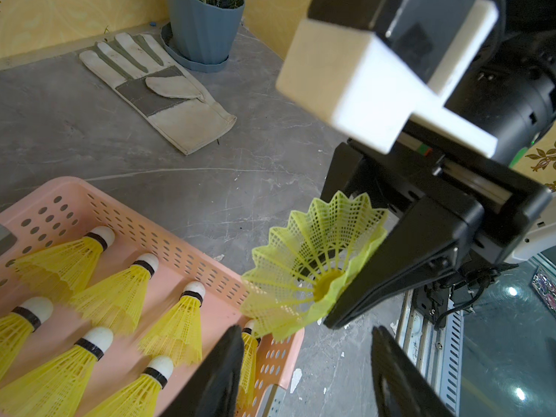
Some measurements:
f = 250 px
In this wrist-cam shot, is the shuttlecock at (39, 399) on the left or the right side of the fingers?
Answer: left
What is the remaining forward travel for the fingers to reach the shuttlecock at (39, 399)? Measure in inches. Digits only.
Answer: 1.9
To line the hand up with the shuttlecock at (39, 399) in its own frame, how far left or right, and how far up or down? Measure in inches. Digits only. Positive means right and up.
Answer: -8.3, -5.4
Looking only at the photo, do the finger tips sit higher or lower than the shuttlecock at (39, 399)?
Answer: higher
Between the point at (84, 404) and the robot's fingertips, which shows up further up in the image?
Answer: the robot's fingertips
